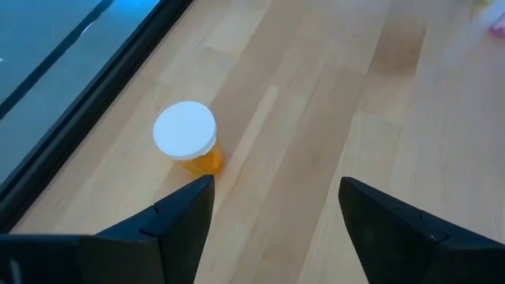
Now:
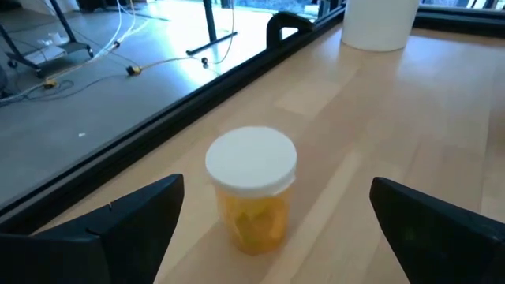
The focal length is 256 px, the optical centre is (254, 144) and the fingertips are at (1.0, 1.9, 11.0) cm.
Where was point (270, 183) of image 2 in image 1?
[199, 149]
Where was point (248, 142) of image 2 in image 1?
[181, 118]
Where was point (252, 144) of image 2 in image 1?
[184, 120]
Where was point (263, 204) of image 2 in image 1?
[200, 159]
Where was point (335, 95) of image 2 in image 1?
[258, 25]
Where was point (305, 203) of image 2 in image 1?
[235, 136]
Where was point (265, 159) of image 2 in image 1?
[194, 131]
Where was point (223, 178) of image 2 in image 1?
[170, 152]
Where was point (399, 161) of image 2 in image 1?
[304, 89]
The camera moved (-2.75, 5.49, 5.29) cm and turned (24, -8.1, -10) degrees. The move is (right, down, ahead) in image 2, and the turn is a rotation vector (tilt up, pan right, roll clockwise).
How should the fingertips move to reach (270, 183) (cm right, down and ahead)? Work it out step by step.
Same point in image 1: (199, 149)
Lens distortion: small
Without the rotation = (199, 149) rotated by (-24, 8.1, 10) degrees = (223, 255)
Shift in y = 255 - 183 = 72 px
Pixels from centre = 255 - 144 = 111 px
Depth = (focal length * move down - pixels from centre * move ahead) / shift = (256 * 5.49 - 111 * 5.29) / 72 = (1405.44 - 587.19) / 72 = 818.25 / 72 = 11.4 cm
Right of the camera = (x - centre x) * depth / focal length = (270 - 254) * 11.4 / 256 = 0.7 cm
Down from the camera = (y - centre y) * depth / focal length = (183 - 144) * 11.4 / 256 = 1.7 cm
Offset = (right, down, depth) - fingertips = (0.7, 1.7, 11.4) - (1.0, 1.9, 11.0) = (-0.3, -0.2, 0.4) cm
Would closing now pinch that exact spot? yes
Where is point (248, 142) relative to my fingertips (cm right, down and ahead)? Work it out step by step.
Same point in image 1: (181, 118)
Lens distortion: small
Without the rotation = (181, 118) rotated by (-24, 8.1, 10) degrees = (213, 217)
Shift in y = 217 - 142 = 75 px
Pixels from centre = 217 - 144 = 73 px
Depth = (focal length * move down - pixels from centre * move ahead) / shift = (256 * 5.49 - 73 * 5.29) / 75 = (1405.44 - 386.17) / 75 = 1019.27 / 75 = 13.6 cm
Right of the camera = (x - centre x) * depth / focal length = (248 - 254) * 13.6 / 256 = -0.3 cm
Down from the camera = (y - centre y) * depth / focal length = (142 - 144) * 13.6 / 256 = -0.1 cm
Offset = (right, down, depth) - fingertips = (-0.3, -0.1, 13.6) - (1.0, 1.9, 11.0) = (-1.3, -2.0, 2.6) cm
Would closing now pinch that exact spot? no
